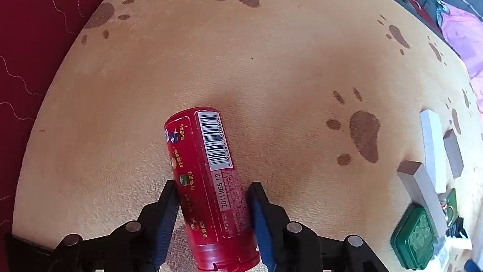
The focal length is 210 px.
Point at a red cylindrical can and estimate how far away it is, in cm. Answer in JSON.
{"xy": [214, 208], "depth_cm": 9.8}
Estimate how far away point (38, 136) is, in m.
0.13
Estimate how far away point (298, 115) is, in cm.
14.4
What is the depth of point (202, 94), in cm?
14.7
